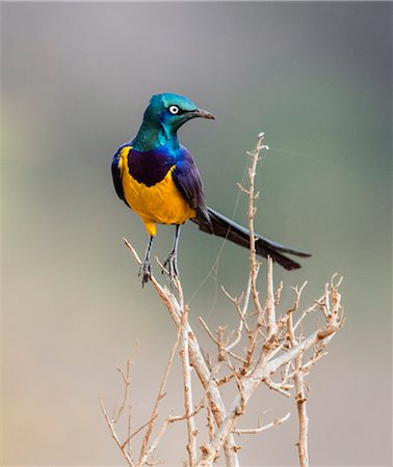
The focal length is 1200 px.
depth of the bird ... 110 cm.
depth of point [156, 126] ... 108 cm.
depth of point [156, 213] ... 111 cm.
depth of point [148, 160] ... 109 cm.
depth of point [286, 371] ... 103 cm.
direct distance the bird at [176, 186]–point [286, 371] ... 20 cm.
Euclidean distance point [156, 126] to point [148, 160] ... 3 cm.
